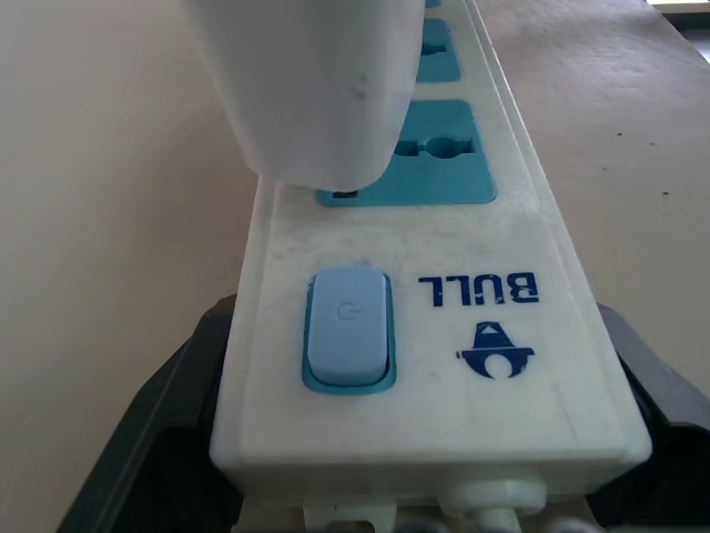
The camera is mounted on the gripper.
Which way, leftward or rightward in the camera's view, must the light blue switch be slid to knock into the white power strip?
rightward
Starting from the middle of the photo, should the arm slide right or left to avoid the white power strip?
left
